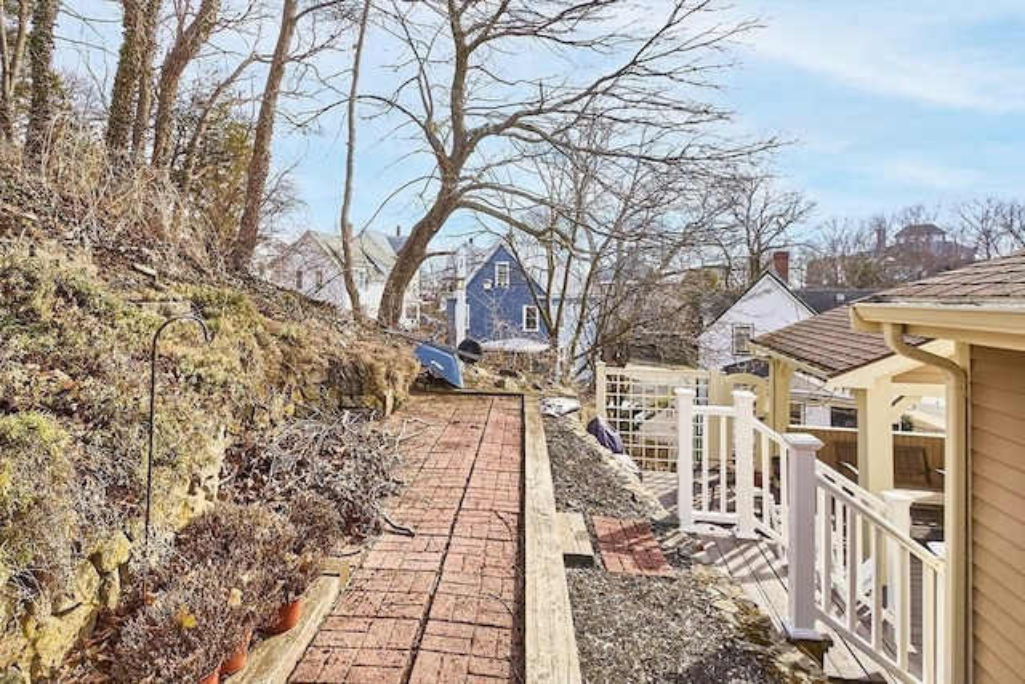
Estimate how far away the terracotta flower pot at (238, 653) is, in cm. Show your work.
Opposite edges: (252, 631), (222, 673)
Actual size ≈ 16.5 cm
Size in pixels = √((252 - 222)² + (673 - 631)²) = 52 px
Focal length ≈ 590 px
Distance = focal length × actual size / size in pixels = 590 × 16.5 / 52 = 187.2 cm
